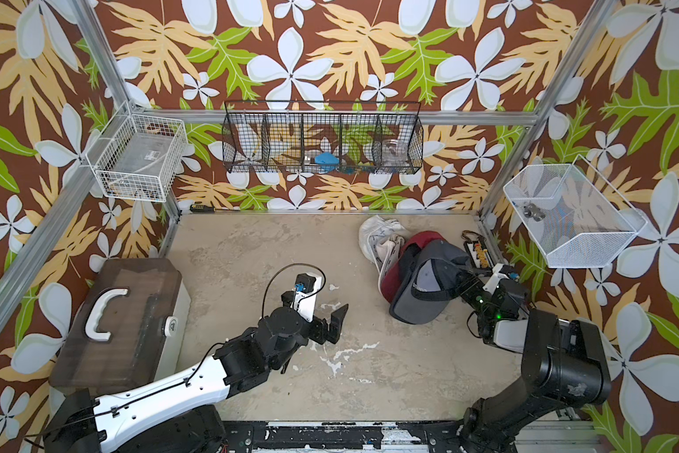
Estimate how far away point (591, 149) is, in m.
0.781
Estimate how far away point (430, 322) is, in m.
0.947
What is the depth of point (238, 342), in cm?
58.7
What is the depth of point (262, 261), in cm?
110.4
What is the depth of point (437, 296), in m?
0.954
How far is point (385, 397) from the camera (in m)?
0.829
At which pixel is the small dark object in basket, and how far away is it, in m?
(530, 209), 0.865 m
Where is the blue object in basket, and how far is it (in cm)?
(326, 160), 96.7 cm
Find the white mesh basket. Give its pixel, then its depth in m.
(574, 216), 0.833 m
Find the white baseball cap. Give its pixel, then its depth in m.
(379, 236), 1.137 m
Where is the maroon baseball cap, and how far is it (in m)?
(393, 275), 0.942 m
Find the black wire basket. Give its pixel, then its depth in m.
(285, 136), 0.989 m
